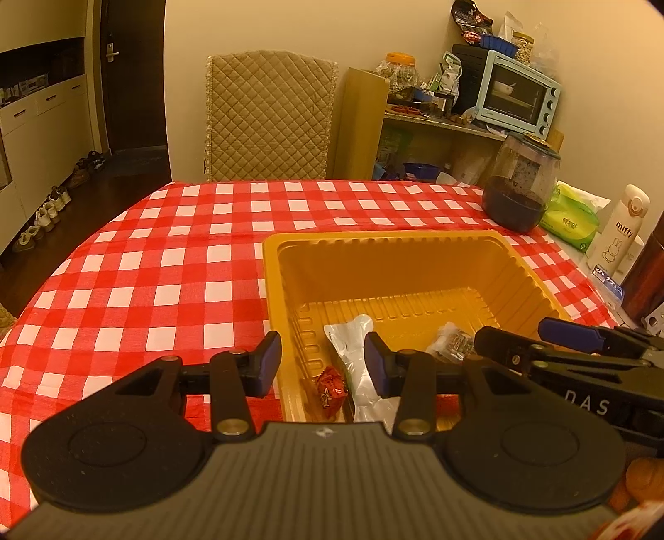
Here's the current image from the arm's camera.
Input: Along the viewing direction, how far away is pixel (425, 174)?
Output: I'd estimate 119.7cm.
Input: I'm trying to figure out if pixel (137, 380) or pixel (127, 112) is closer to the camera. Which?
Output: Pretty sure it's pixel (137, 380).
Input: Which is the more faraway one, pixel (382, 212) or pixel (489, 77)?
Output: That would be pixel (489, 77).
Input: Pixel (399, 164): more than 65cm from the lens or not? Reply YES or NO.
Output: YES
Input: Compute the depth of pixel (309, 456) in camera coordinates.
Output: Roughly 5.2cm.
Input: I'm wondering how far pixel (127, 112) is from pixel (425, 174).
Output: Roughly 265.1cm.
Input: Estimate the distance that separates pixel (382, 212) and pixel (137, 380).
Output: About 42.4cm.
